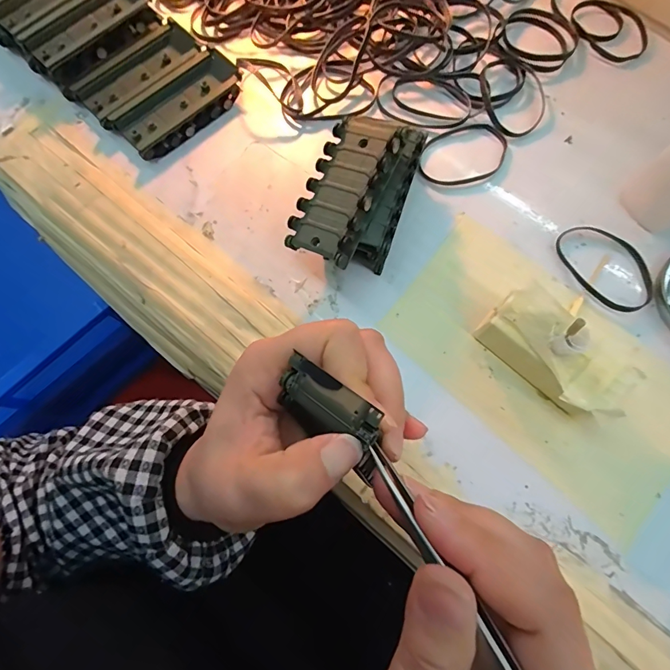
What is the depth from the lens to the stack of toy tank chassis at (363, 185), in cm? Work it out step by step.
Opposite edges: (389, 120), (340, 269)
Physical size across the line of sight ~ 10.1 cm
Size in the image = sqrt((389 - 340)**2 + (269 - 120)**2) = 157 px
Focal length ~ 410 px
Depth = focal length * physical size / size in the image = 410 * 10.1 / 157 = 26.4 cm
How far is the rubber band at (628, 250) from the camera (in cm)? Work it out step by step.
Opposite edges: (569, 228), (646, 305)
Physical size across the line of sight ~ 7.4 cm
Size in the image = sqrt((646 - 569)**2 + (305 - 228)**2) = 109 px
Depth = focal length * physical size / size in the image = 410 * 7.4 / 109 = 27.8 cm
